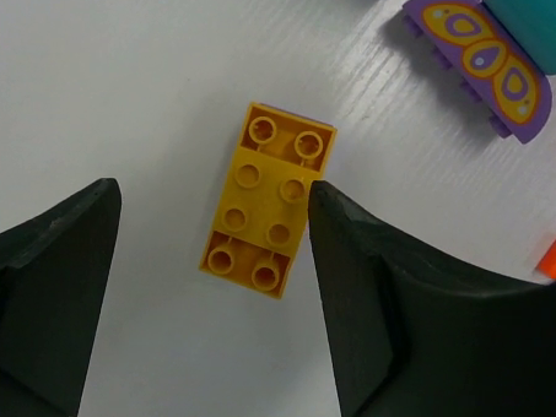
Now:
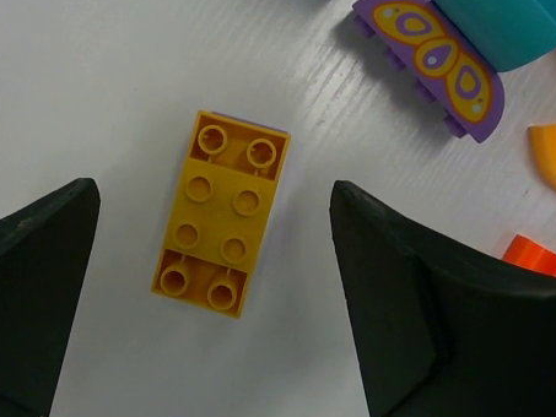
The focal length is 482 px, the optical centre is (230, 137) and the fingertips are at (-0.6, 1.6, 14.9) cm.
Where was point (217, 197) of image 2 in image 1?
[264, 184]
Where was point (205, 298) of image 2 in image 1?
[249, 278]
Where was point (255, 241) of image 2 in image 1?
[299, 227]
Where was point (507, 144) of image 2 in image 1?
[553, 146]
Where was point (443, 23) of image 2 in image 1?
[493, 26]
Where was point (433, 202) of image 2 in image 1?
[474, 200]
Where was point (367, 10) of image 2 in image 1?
[417, 10]
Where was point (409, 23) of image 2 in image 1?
[458, 24]
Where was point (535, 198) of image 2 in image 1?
out of view
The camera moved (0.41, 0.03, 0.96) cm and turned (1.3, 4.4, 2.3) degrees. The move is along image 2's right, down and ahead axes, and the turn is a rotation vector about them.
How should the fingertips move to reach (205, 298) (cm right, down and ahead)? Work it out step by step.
Same point in image 1: (249, 278)
Lens distortion: small
Without the rotation = (249, 278) rotated by (-1.3, -4.4, -2.3) degrees = (218, 290)
Parallax in x = 218 - 205 = 13 px
Pixels from centre = 218 - 230 = -12 px
Depth = (focal length × move right - pixels from centre × move ahead) / parallax = (482 × 0.41 - (-12) × 0.96) / 13 = (197.62 - (-11.52)) / 13 = 209.14 / 13 = 16.1 cm
Right of the camera = (x - centre x) × depth / focal length = (205 - 230) × 16.1 / 482 = -0.8 cm
Down from the camera = (y - centre y) × depth / focal length = (298 - 137) × 16.1 / 482 = 5.4 cm
From the fingertips = (right, down, depth) - fingertips = (-0.8, 5.4, 16.1) - (-0.6, 1.6, 14.9) = (-0.2, 3.8, 1.2) cm
Between the fingers? no
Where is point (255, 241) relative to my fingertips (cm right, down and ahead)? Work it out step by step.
Same point in image 1: (299, 227)
Lens distortion: small
Without the rotation = (299, 227) rotated by (-1.3, -4.4, -2.3) degrees = (266, 235)
Parallax in x = 266 - 255 = 11 px
Pixels from centre = 266 - 230 = 36 px
Depth = (focal length × move right - pixels from centre × move ahead) / parallax = (482 × 0.41 - 36 × 0.96) / 11 = (197.62 - 34.56) / 11 = 163.06 / 11 = 14.8 cm
Right of the camera = (x - centre x) × depth / focal length = (255 - 230) × 14.8 / 482 = 0.8 cm
Down from the camera = (y - centre y) × depth / focal length = (241 - 137) × 14.8 / 482 = 3.2 cm
From the fingertips = (right, down, depth) - fingertips = (0.8, 3.2, 14.8) - (-0.6, 1.6, 14.9) = (1.4, 1.6, -0.1) cm
Between the fingers? yes
